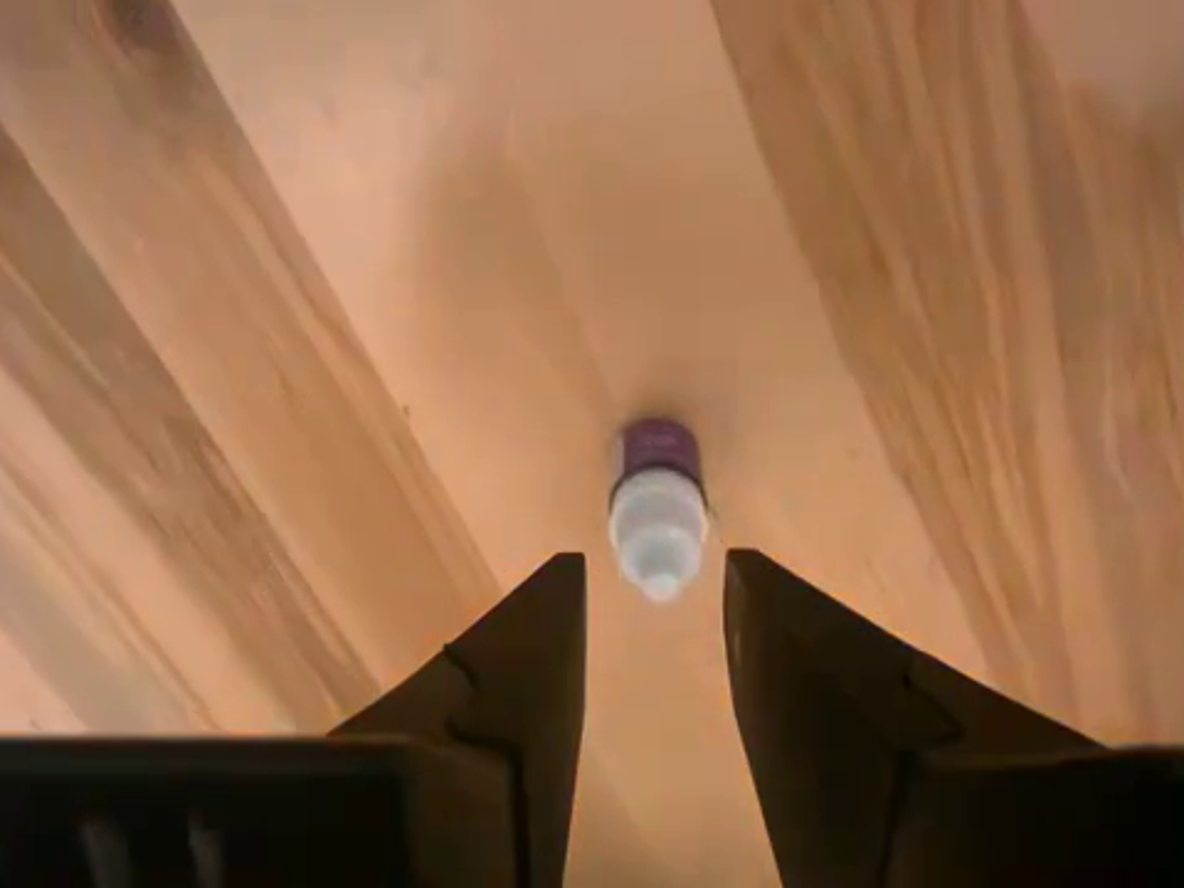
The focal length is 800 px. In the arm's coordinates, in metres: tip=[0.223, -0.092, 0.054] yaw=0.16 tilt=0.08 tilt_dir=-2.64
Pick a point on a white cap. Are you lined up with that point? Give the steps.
White cap: pixel (657, 506)
Where the gripper would land: (661, 486)
Offset right in the picture ≈ -0.001 m
Offset up in the picture ≈ -0.002 m
Picture right, in the arm's axes = (cos(yaw), sin(yaw)) = (cos(0.16), sin(0.16)) = (0.987, 0.159)
Picture up, in the arm's axes = (-sin(yaw), cos(yaw)) = (-0.159, 0.987)
Move = offset right × picture right + offset up × picture up = -0.001 × (0.987, 0.159) + (-0.002) × (-0.159, 0.987) = (-0.001, -0.002) m
Target = tip + move = (0.223, -0.092) + (-0.001, -0.002) = (0.222, -0.094) m
Length of the move = √((-0.001)² + (-0.002)²) = 0.002 m
Lined up (within 0.02 m)? 0.002 < 0.02, so yes
